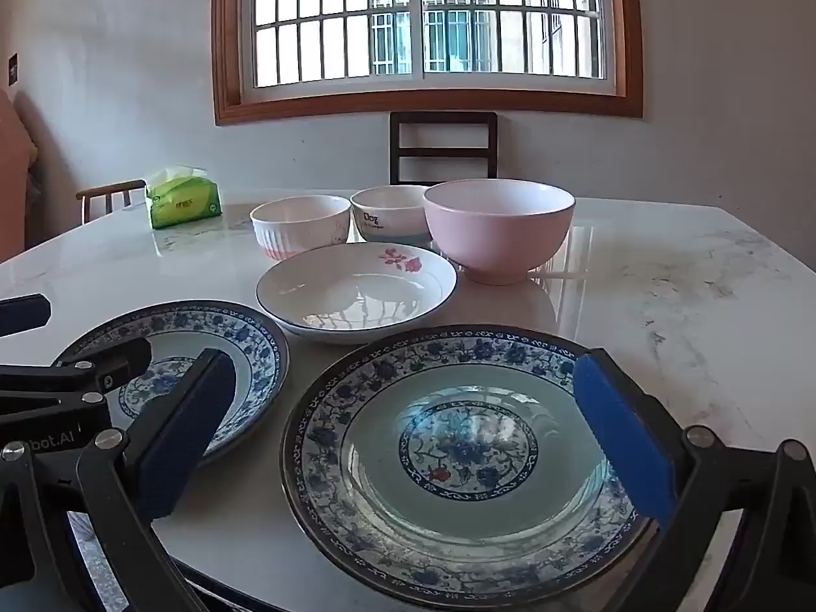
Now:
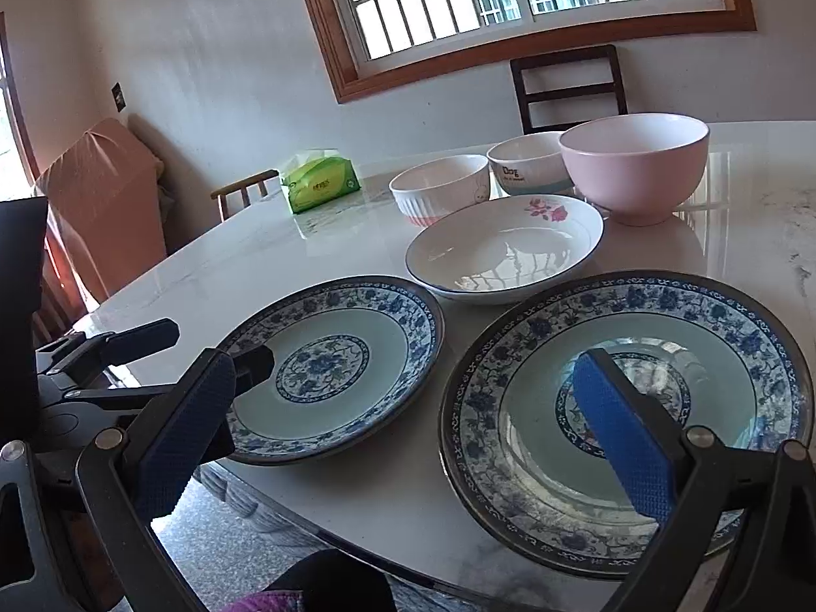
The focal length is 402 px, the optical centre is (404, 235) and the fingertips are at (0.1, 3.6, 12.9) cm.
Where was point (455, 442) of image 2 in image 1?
[297, 474]
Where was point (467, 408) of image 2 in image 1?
[309, 442]
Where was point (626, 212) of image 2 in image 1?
[481, 270]
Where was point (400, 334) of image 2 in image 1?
[245, 363]
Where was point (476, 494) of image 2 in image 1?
[320, 527]
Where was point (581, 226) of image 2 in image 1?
[434, 279]
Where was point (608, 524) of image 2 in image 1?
[460, 561]
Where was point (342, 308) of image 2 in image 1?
[188, 330]
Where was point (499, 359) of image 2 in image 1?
[343, 397]
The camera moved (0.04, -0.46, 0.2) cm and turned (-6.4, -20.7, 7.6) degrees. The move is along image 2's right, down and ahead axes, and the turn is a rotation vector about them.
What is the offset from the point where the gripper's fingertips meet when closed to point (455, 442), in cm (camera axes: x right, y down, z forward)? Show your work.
Match in image 1: (297, 474)
Lens distortion: too large to triangulate
Depth by eye ≈ 16.8 cm
Right of the camera ≈ 2.4 cm
Down from the camera ≈ 9.6 cm
From the fingertips = (right, down, depth) - fingertips = (2.4, 9.6, 16.8) - (0.1, 3.6, 12.9) = (2.3, 6.0, 3.9) cm
Between the fingers? no
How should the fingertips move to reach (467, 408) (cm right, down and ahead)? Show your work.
Match in image 1: (309, 442)
Lens distortion: too large to triangulate
Depth by eye ≈ 18.8 cm
Right of the camera ≈ 3.2 cm
Down from the camera ≈ 8.7 cm
From the fingertips = (right, down, depth) - fingertips = (3.2, 8.7, 18.8) - (0.1, 3.6, 12.9) = (3.1, 5.1, 5.9) cm
Between the fingers? no
